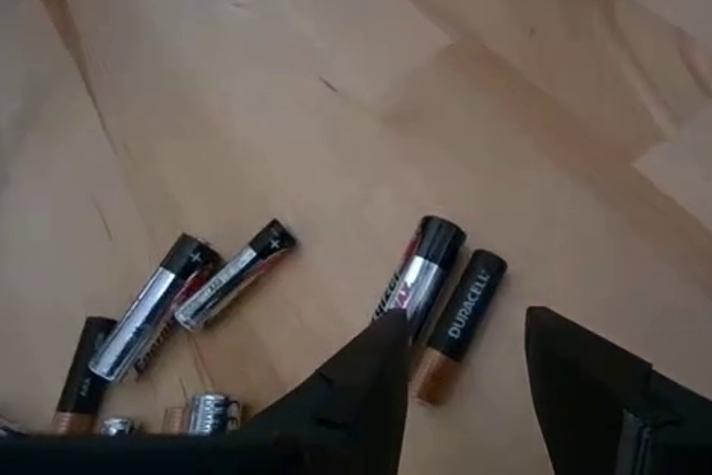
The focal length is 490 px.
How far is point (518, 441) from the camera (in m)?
0.120
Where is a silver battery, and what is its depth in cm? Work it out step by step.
Pixel: (211, 409)
Edges: (189, 413), (240, 413)
Apparent size = 240 - 189 = 51 px
True size ≈ 1.4 cm
Distance = focal length × true size / apparent size = 490 × 1.4 / 51 = 13.5 cm
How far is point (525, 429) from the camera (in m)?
0.121
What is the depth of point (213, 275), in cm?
15.5
